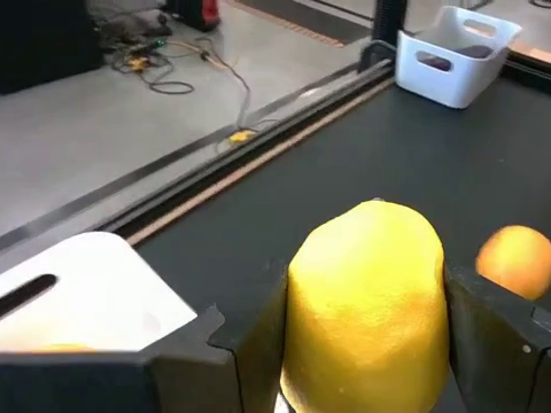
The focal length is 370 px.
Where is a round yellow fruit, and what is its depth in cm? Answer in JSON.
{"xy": [365, 365], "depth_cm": 8.3}
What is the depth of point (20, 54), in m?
2.00
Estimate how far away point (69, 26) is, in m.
2.09
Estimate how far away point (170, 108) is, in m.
2.06
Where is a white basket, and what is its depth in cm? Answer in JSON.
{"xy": [444, 75], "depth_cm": 54.2}
